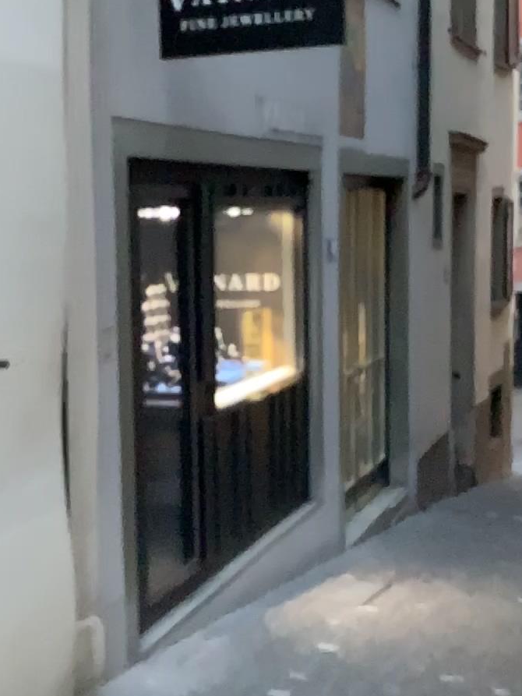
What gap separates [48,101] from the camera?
384 cm

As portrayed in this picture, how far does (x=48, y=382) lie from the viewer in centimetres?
404

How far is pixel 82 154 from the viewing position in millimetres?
4606

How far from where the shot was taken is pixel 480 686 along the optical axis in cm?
505

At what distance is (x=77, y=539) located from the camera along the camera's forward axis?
185 inches
